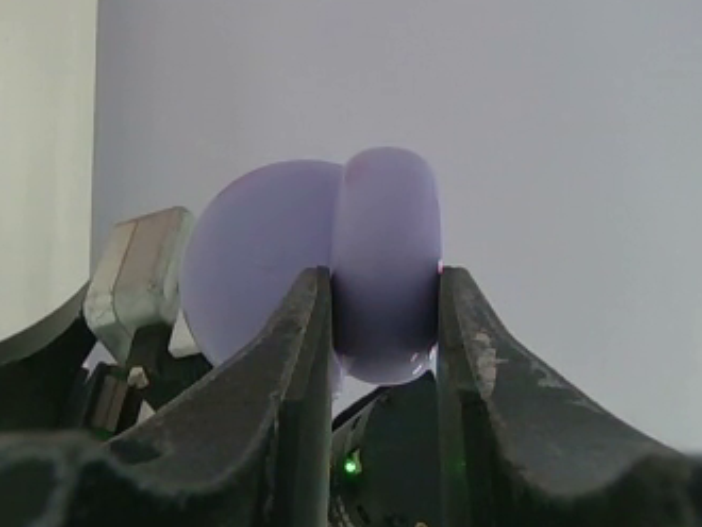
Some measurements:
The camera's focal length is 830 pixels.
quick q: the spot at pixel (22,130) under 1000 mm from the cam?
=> Yep.
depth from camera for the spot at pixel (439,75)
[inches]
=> Approximately 36.1 in.
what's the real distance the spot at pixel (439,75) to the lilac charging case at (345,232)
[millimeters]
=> Approximately 807 mm.
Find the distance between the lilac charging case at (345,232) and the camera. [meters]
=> Approximately 0.144 m.
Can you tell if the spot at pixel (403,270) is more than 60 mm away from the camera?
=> Yep.
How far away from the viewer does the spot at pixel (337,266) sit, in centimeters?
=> Approximately 14.2 cm.
